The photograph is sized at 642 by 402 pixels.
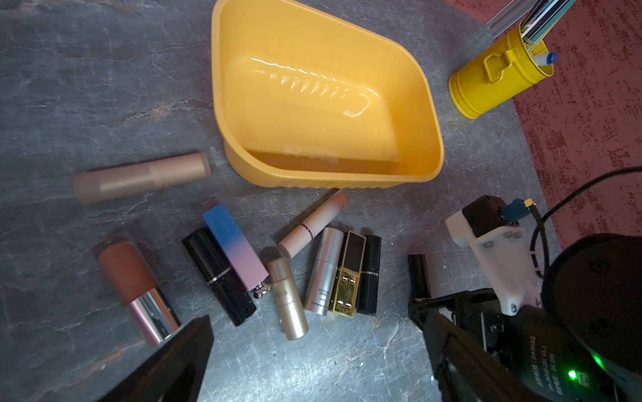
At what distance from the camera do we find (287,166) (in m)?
0.239

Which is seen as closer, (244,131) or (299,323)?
(299,323)

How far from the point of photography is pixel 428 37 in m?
0.444

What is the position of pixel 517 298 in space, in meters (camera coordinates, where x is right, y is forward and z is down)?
(0.154, 0.174, 0.072)

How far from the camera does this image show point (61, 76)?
17.6 centimetres

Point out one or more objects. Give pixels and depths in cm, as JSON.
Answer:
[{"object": "beige tube", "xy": [141, 177], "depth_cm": 17.0}, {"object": "small yellow pen cup", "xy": [494, 80], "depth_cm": 36.2}, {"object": "glossy black lipstick", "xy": [419, 274], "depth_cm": 27.5}, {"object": "yellow storage box", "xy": [312, 114], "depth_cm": 26.9}]

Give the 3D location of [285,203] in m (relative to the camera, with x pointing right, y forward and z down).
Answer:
(-0.034, 0.234, 0.004)

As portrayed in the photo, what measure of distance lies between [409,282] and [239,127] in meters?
0.259

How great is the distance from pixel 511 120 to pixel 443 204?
1.192 ft

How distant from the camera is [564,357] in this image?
0.464 feet

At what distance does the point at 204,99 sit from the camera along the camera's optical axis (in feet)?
0.724

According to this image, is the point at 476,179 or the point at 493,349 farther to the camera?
the point at 476,179

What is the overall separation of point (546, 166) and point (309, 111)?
2.106ft

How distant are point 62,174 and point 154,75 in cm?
10.6

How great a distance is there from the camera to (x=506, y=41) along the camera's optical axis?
348mm

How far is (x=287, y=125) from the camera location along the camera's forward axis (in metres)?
0.250

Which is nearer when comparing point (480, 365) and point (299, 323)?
point (480, 365)

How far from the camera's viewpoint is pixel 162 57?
213 millimetres
